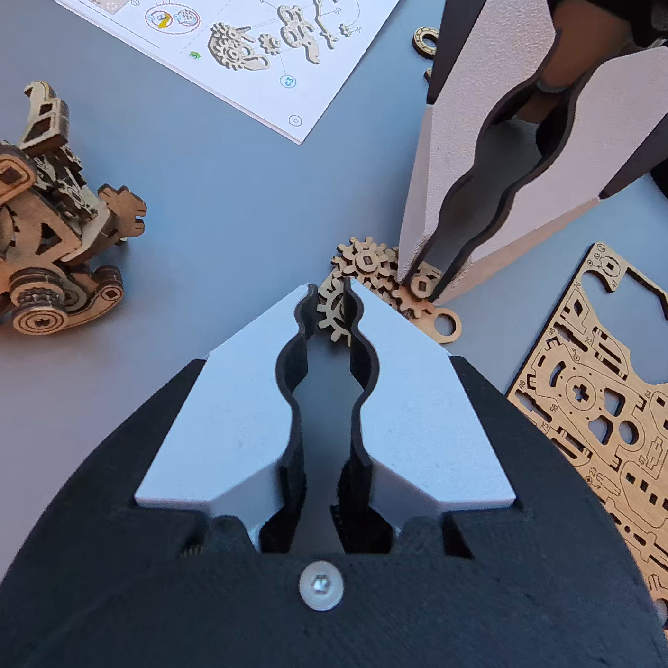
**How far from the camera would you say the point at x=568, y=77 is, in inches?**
Depth: 5.8 in.

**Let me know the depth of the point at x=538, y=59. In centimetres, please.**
Maybe 11.7 cm.

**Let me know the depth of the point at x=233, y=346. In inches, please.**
Looks like 3.9 in.

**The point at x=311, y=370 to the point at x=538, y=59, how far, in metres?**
About 0.130 m, straight-line.

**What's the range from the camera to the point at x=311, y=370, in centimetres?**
Looks like 15.2 cm.

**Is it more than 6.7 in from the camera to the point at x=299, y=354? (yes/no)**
no

